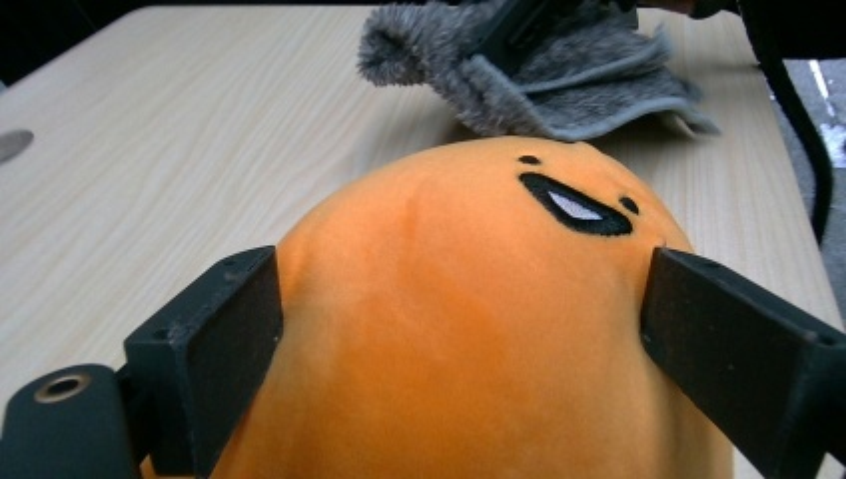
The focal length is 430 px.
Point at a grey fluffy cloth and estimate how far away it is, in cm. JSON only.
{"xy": [595, 80], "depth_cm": 21.9}
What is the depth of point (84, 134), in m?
0.324
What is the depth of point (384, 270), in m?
0.101
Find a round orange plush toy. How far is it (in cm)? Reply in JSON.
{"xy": [461, 368], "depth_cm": 9.1}
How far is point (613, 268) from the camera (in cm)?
10.3
